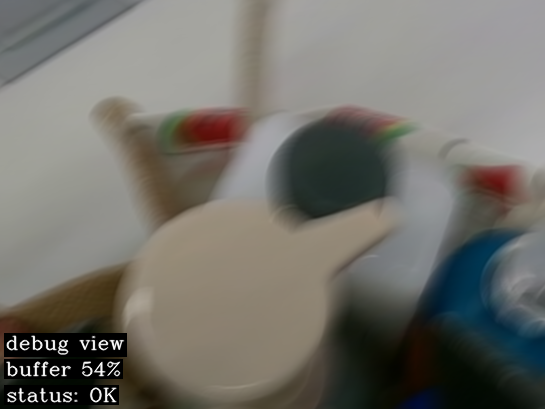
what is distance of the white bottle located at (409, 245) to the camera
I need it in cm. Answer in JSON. {"value_cm": 18.5}
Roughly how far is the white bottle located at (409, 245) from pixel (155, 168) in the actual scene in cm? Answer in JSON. {"value_cm": 11.4}
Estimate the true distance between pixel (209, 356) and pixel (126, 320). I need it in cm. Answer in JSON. {"value_cm": 2.2}
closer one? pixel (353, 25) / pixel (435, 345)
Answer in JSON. {"value": "pixel (435, 345)"}
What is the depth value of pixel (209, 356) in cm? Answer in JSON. {"value_cm": 13.0}
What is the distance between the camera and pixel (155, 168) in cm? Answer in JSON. {"value_cm": 25.1}
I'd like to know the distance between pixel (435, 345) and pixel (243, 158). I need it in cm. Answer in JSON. {"value_cm": 9.2}
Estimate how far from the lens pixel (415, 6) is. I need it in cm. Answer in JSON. {"value_cm": 44.9}
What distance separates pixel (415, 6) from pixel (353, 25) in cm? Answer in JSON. {"value_cm": 4.8}
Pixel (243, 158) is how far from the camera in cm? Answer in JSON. {"value_cm": 20.4}
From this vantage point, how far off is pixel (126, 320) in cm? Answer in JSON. {"value_cm": 13.6}
